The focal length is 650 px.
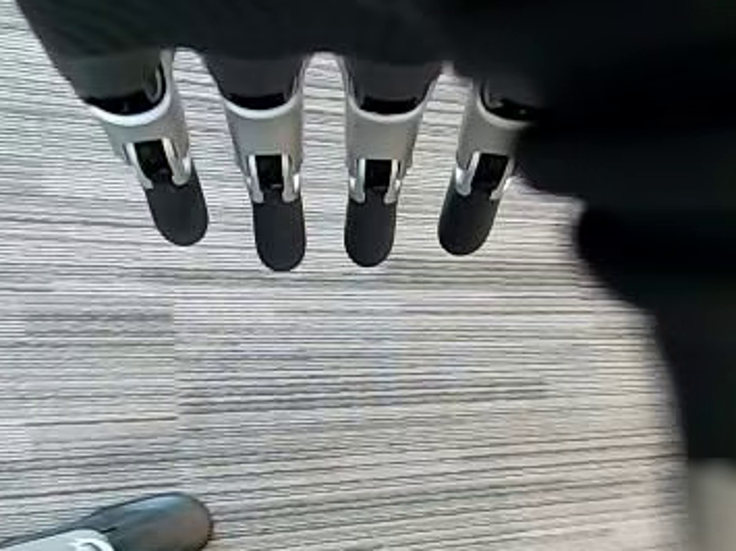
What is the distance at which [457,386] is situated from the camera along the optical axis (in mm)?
738

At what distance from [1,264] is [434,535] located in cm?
51.0

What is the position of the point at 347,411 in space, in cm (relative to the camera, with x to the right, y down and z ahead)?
(-2.2, 14.5, 68.1)

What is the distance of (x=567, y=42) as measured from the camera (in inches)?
2.56

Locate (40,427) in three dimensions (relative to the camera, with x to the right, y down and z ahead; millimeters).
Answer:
(-304, 141, 589)

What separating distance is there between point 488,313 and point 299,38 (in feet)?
2.373

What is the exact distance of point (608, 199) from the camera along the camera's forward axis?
7.3cm

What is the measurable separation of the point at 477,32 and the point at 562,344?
78.9 centimetres

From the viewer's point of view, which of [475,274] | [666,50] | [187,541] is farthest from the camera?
[475,274]

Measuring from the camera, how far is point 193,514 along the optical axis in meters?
0.566

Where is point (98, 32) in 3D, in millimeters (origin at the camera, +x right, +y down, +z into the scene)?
(-33, -29, 87)

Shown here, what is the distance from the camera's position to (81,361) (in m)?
0.616

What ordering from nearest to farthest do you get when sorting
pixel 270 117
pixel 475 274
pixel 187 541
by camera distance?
pixel 270 117
pixel 187 541
pixel 475 274

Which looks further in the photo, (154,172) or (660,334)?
(154,172)

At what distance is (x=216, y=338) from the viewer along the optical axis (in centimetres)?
66.1

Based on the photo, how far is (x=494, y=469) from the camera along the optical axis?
2.368ft

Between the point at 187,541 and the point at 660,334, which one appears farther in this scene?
the point at 187,541

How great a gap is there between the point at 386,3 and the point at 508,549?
73.2cm

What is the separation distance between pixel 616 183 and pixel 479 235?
11.8 centimetres

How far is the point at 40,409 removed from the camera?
1.948ft

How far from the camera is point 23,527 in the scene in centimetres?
56.1

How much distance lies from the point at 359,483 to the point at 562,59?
2.100ft

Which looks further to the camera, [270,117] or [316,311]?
[316,311]
